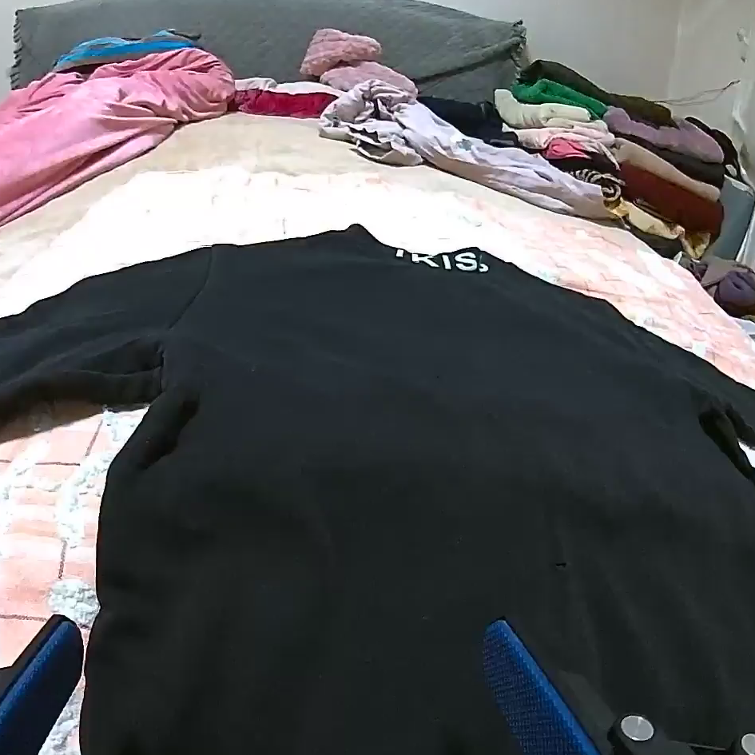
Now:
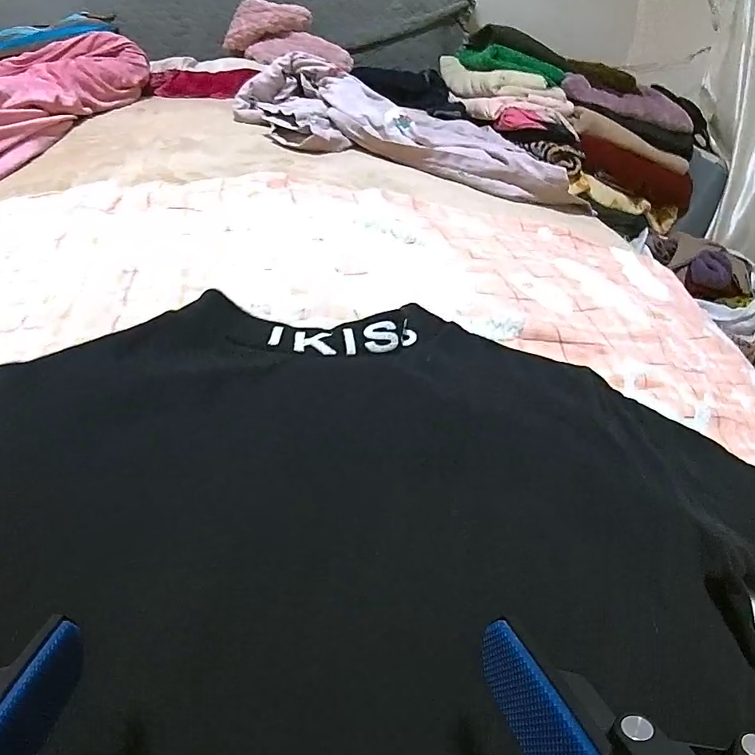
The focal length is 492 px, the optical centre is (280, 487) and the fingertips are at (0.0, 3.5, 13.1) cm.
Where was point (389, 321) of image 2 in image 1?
[471, 253]
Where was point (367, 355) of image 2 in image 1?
[458, 271]
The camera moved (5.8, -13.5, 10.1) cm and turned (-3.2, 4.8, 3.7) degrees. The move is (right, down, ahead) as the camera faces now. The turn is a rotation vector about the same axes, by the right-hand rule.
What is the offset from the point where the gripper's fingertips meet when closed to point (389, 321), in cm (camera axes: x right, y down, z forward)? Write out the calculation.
Same point in image 1: (471, 253)
Lens distortion: too large to triangulate
Depth by eye ≈ 26.4 cm
Right of the camera ≈ 6.2 cm
Down from the camera ≈ -9.5 cm
From the fingertips = (right, down, depth) − fingertips = (6.2, -9.5, 26.4) − (0.0, 3.5, 13.1) = (6.2, -13.0, 13.3) cm
Is that point where the fingertips would close? no
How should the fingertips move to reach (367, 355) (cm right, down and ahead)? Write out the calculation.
Same point in image 1: (458, 271)
Lens distortion: too large to triangulate
Depth by eye ≈ 25.9 cm
Right of the camera ≈ 4.8 cm
Down from the camera ≈ -7.2 cm
From the fingertips = (right, down, depth) − fingertips = (4.8, -7.2, 25.9) − (0.0, 3.5, 13.1) = (4.8, -10.7, 12.8) cm
Is that point where the fingertips would close? no
